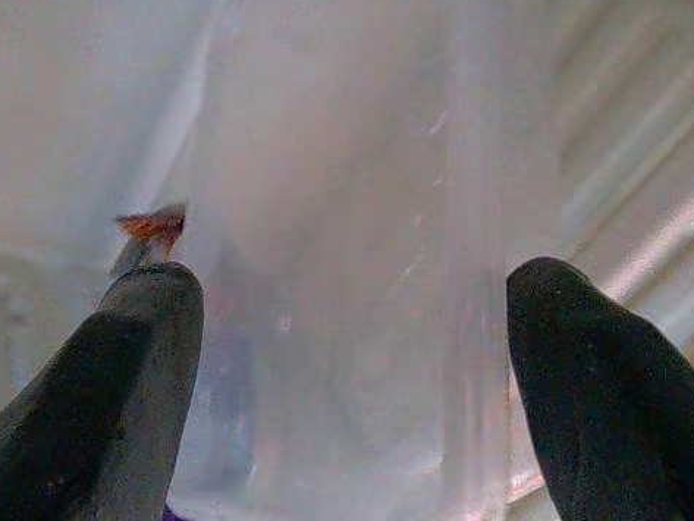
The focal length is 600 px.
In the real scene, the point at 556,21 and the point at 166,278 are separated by 27.4 cm, point to point.
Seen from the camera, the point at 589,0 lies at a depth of 29.1 cm.
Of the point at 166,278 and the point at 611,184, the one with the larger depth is the point at 611,184.
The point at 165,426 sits 7.7 cm from the camera.
